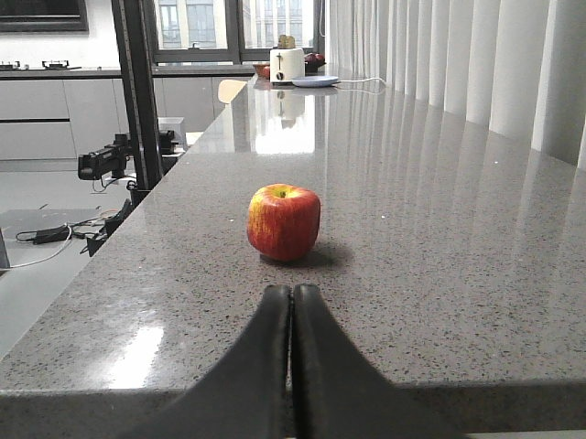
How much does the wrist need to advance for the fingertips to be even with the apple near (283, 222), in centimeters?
Approximately 27.2 cm.
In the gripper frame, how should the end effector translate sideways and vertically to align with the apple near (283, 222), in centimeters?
0.5 cm to the left and 9.0 cm down.
